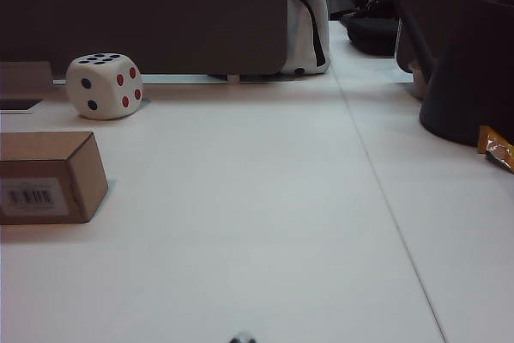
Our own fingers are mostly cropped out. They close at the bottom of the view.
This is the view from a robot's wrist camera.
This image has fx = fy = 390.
How far are the tips of the gripper jaws from the box near (52, 174) (cm)?
=> Around 31.8 cm to the box near (52, 174).
